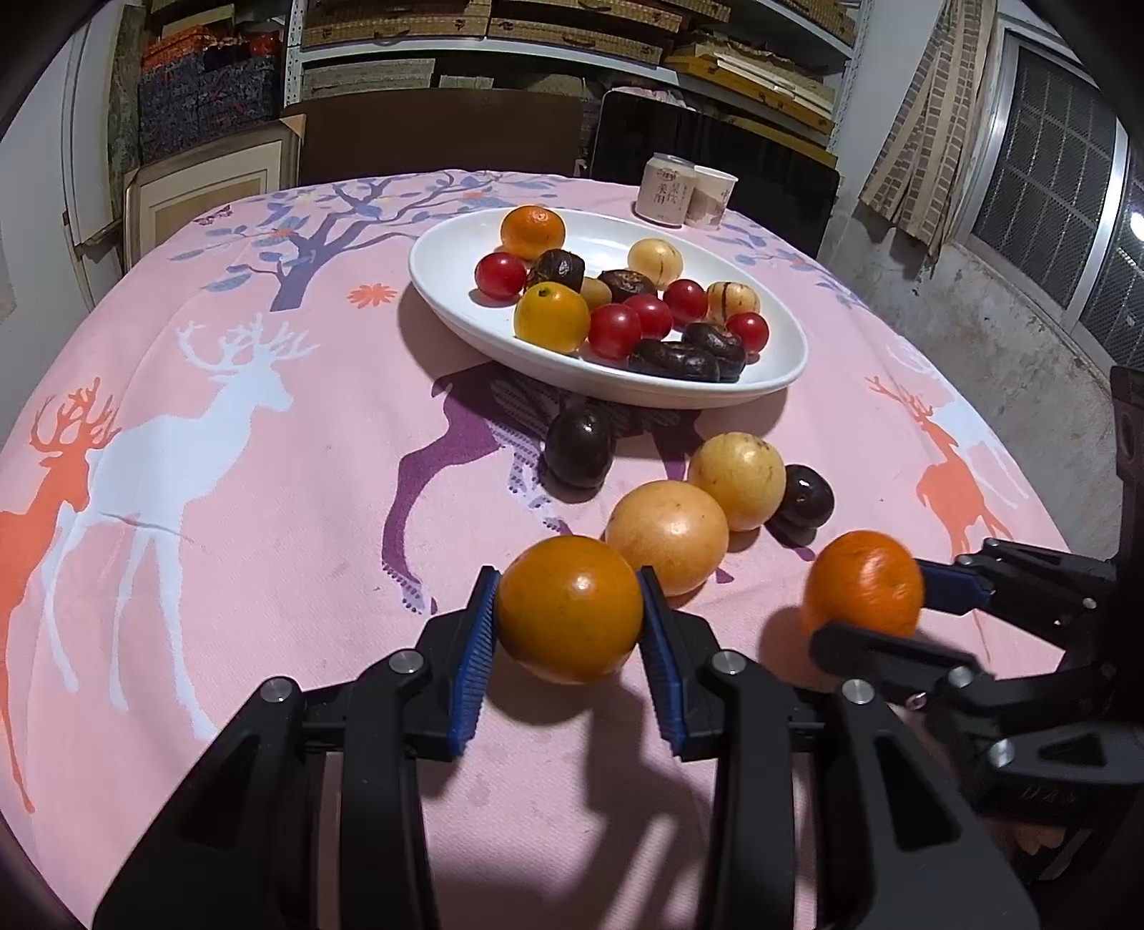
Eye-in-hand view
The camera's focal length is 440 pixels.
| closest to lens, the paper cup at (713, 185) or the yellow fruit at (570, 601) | yellow fruit |
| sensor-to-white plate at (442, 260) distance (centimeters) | 25.2 |
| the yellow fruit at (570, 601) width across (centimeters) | 3.5 |
